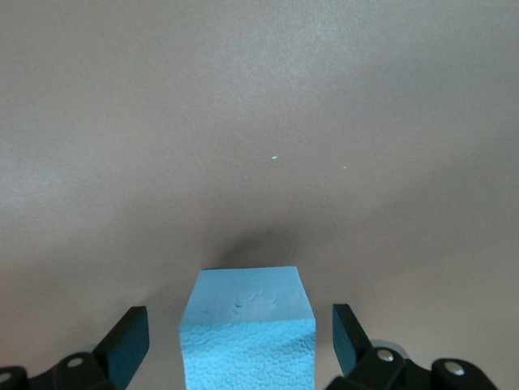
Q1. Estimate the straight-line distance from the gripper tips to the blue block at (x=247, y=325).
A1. 0.029 m

